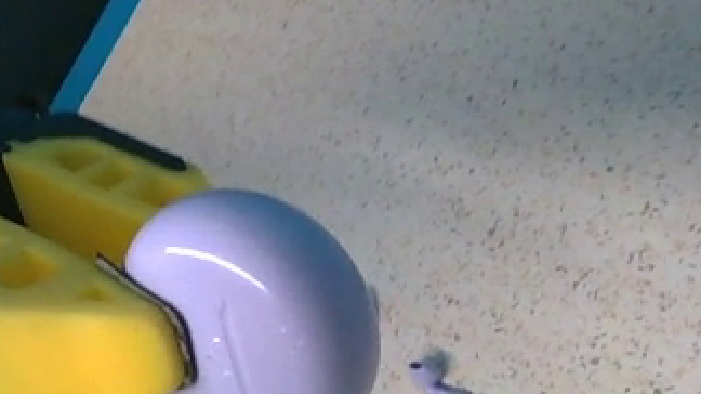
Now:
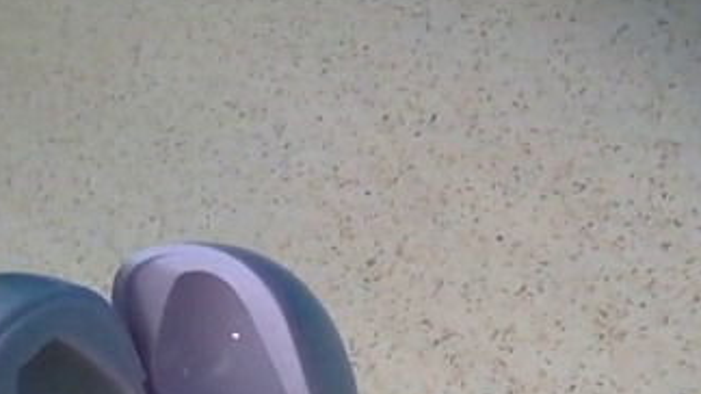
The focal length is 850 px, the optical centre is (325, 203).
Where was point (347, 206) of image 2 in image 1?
[455, 189]
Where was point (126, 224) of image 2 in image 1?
hidden
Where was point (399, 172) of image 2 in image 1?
[495, 142]
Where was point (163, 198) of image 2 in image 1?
hidden
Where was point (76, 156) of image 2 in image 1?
hidden
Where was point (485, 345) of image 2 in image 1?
[624, 271]
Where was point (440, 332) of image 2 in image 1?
[576, 273]
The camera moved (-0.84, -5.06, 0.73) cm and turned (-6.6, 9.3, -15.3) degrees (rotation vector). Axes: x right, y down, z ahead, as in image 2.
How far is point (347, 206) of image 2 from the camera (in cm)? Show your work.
Same point in image 1: (455, 189)
Lens distortion: small
Without the rotation = (455, 189) rotated by (6.6, -9.3, 15.3) degrees = (330, 109)
Shift in y = 109 - 206 = -97 px
Pixels from centre = 109 - 203 = -94 px
Depth = (focal length * move down - pixels from centre * move ahead) / shift = (850 * (-5.06) - (-94) * 0.73) / (-97) = (-4301 - (-68.62)) / (-97) = -4232.38 / (-97) = 43.6 cm
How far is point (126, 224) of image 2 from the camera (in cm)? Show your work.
Same point in image 1: hidden, so can't triangulate
Depth ≈ 48.6 cm
